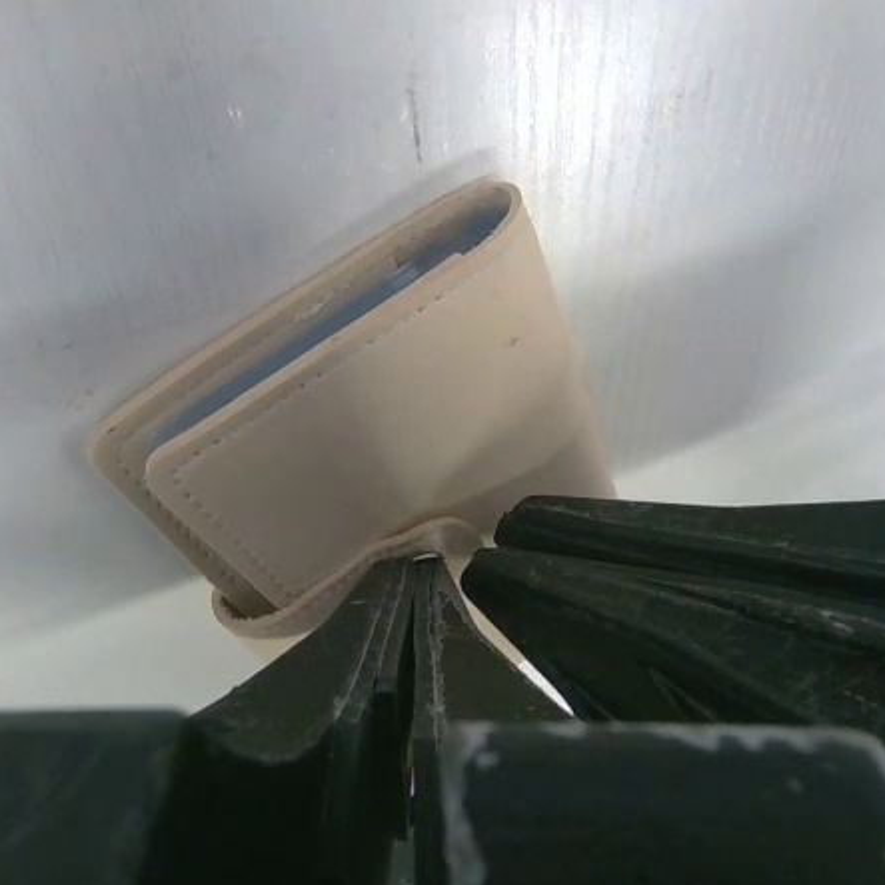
The card holder has a width of 5 centimeters.
In camera coordinates, the card holder has a depth of 13 centimeters.
The longest side of the card holder is approximately 8 centimeters.
